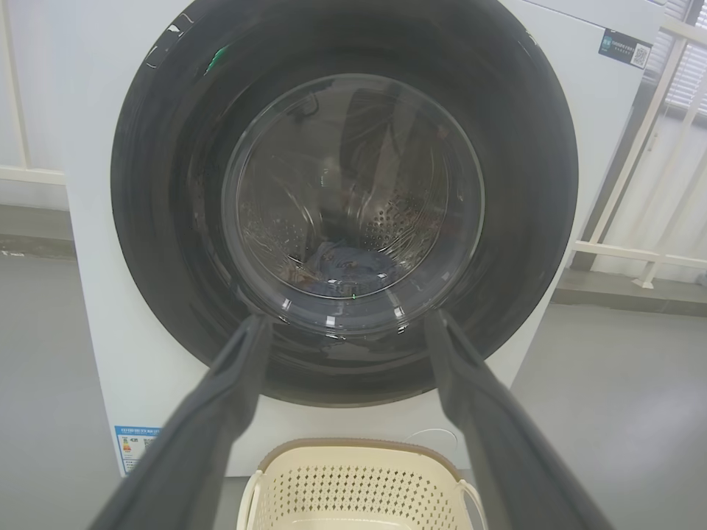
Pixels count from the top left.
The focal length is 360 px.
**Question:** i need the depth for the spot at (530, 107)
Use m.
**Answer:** 0.33m

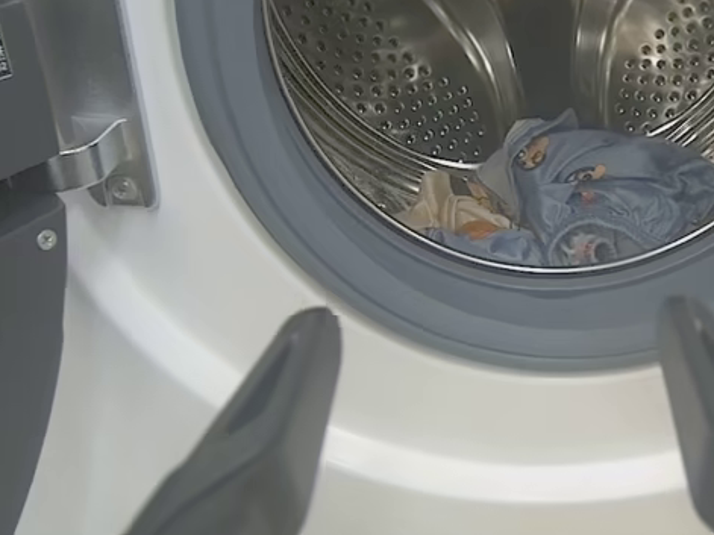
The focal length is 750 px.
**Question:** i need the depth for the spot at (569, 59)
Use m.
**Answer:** 0.58m

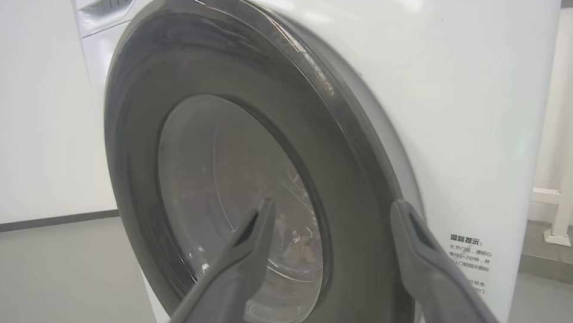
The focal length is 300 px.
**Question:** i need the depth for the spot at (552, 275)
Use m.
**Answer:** 0.70m

